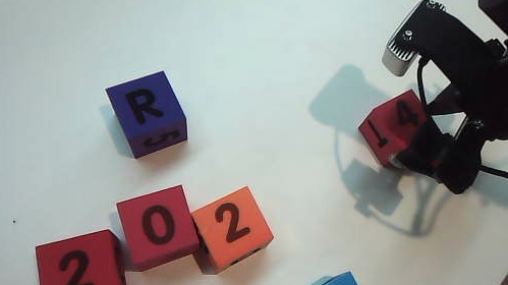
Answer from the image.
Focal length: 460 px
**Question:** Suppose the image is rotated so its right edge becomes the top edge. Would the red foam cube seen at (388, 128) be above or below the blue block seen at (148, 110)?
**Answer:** above

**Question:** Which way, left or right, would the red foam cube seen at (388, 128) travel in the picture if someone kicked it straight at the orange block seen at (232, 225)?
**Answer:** left

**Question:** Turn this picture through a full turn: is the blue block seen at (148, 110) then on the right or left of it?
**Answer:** left

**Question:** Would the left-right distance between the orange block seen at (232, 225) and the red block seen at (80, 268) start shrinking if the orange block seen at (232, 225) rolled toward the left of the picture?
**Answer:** yes

